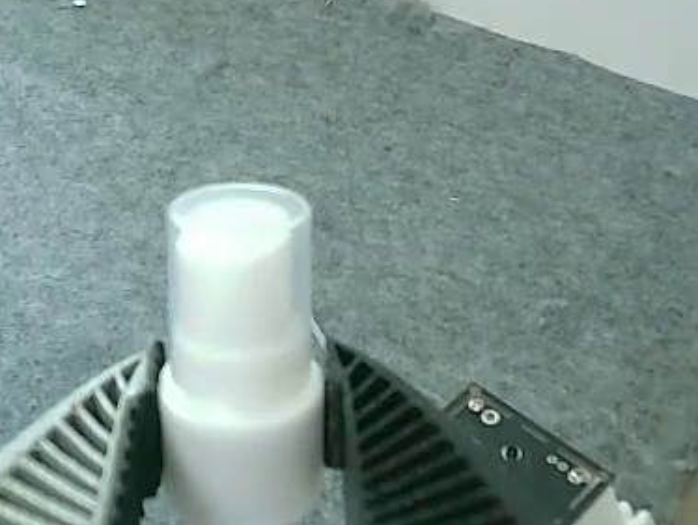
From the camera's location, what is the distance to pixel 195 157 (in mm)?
431

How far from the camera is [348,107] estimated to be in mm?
468

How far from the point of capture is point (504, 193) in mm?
434

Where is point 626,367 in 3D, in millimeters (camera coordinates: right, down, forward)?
(117, 44, 374)

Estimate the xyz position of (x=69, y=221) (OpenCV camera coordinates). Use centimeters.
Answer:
(-13.4, -2.0, 39.5)

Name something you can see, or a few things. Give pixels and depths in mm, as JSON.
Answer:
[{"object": "small circuit board", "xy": [514, 441], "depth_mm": 195}]

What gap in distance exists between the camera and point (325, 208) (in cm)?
41.6

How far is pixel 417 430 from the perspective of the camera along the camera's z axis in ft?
0.36

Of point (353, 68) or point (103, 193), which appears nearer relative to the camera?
point (103, 193)

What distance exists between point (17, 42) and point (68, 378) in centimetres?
24.0

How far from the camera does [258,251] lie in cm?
10.5

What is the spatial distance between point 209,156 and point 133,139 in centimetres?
4.3

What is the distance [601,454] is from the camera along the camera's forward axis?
1.133 feet

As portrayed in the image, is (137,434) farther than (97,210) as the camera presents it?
No

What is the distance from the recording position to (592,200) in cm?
43.7

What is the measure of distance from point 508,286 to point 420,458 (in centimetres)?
29.7

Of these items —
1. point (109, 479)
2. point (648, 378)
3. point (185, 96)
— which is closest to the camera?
point (109, 479)

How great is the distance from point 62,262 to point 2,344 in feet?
0.16
